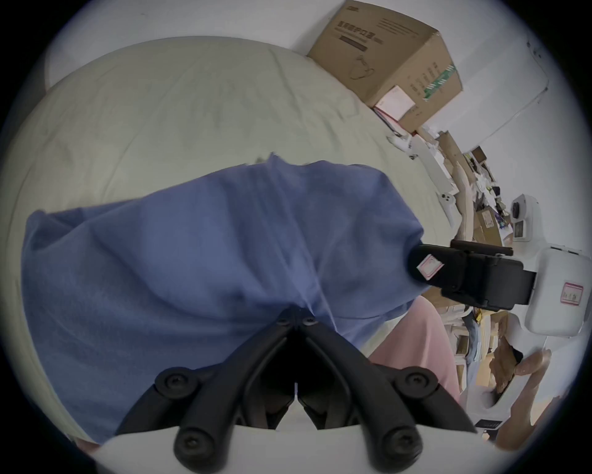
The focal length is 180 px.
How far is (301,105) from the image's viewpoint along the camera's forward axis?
26.3cm

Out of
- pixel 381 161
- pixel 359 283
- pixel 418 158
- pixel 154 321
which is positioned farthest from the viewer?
pixel 418 158

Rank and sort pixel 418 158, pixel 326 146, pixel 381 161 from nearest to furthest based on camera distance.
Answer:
pixel 326 146, pixel 381 161, pixel 418 158

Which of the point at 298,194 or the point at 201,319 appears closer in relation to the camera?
the point at 201,319

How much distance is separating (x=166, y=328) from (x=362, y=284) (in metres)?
0.158

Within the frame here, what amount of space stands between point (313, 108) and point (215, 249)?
0.321m

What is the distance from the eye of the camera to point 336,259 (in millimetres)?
146

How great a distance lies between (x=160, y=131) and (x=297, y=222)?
18.2 cm

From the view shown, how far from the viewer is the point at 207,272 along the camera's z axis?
10.2 centimetres

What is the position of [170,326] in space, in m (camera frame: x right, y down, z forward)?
(-0.084, 0.059, 0.088)

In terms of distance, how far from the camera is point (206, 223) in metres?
0.116

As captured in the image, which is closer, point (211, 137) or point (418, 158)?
point (211, 137)

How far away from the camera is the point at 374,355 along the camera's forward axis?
14.9cm

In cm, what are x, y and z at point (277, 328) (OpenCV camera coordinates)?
(-1.0, 4.7, 8.2)

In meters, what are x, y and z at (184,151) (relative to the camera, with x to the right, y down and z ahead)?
(-0.110, -0.085, 0.136)

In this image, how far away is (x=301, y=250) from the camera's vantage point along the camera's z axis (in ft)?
0.451

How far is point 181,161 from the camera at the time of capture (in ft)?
0.431

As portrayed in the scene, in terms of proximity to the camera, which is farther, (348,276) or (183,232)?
(348,276)

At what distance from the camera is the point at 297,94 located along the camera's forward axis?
281 mm

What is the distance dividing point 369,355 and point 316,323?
0.394ft

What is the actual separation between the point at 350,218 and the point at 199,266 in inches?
5.47

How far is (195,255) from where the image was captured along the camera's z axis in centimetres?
10.3

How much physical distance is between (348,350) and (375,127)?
0.557 metres
